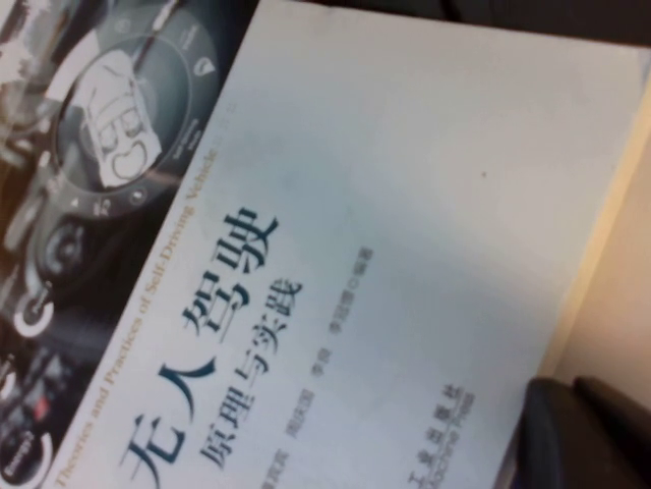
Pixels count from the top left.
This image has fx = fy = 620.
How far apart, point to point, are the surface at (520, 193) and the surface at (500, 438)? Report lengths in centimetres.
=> Approximately 4.9 cm.
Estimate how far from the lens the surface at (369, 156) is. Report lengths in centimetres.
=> Close to 14.1 cm.
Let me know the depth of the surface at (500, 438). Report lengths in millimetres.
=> Estimated at 117 mm.
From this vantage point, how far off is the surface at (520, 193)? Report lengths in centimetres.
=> 12.6 cm.
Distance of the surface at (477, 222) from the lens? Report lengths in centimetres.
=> 12.8 cm or so.
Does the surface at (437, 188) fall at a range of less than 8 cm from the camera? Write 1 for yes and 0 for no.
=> 0
